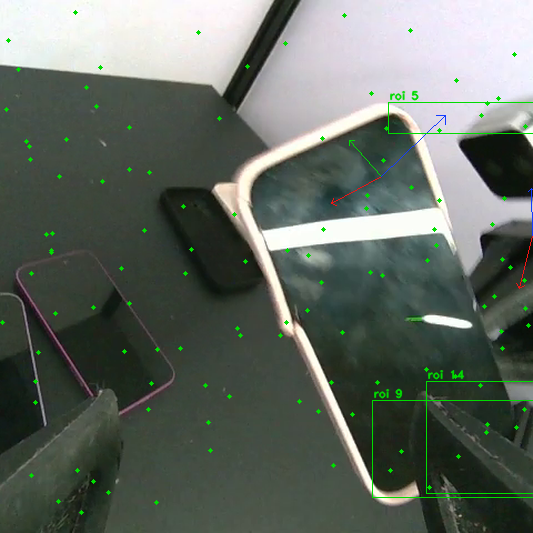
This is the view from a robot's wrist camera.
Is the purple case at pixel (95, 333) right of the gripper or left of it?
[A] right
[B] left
B
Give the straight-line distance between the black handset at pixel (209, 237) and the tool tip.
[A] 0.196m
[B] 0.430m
B
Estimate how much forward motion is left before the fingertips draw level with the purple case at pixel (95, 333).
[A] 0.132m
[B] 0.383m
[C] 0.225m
C
